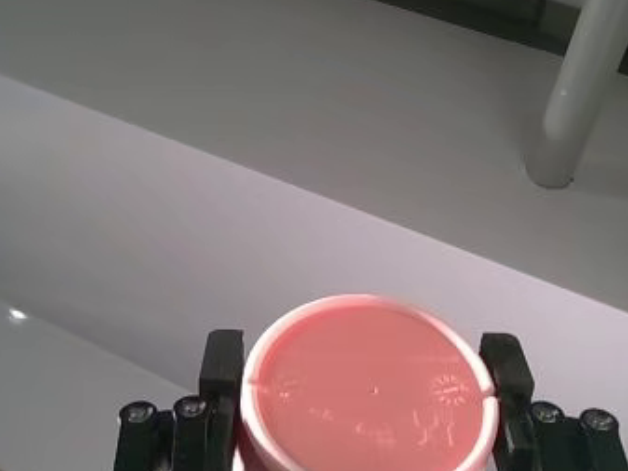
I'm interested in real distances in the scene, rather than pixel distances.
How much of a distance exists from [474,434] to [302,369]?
36 millimetres

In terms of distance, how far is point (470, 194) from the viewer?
731mm

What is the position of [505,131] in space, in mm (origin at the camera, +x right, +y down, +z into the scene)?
(209, -113, 806)

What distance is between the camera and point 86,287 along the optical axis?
3.556 feet

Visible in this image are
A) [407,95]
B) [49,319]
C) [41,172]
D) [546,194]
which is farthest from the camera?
[49,319]

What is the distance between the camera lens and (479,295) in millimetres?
701

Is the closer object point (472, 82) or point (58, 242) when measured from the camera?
point (472, 82)

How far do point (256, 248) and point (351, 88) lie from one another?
213 millimetres

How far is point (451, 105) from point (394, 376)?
0.718 m

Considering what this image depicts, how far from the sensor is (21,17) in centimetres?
91.7

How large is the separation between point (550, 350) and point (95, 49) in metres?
0.613

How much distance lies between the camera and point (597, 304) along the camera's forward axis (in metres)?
0.643

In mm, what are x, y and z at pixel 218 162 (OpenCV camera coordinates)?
(-97, -73, 753)

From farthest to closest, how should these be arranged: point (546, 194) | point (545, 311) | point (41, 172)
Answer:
point (41, 172), point (546, 194), point (545, 311)

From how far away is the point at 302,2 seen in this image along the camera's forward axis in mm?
977

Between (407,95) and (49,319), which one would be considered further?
(49,319)

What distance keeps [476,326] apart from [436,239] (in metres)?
0.112

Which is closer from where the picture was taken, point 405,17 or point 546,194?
point 546,194

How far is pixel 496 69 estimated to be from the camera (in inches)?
35.13

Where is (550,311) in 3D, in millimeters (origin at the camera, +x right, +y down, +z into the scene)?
(218, 71, 673)

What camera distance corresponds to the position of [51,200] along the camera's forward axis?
96.1 cm

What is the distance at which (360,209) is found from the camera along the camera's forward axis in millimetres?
707

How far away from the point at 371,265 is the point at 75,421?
63.3cm
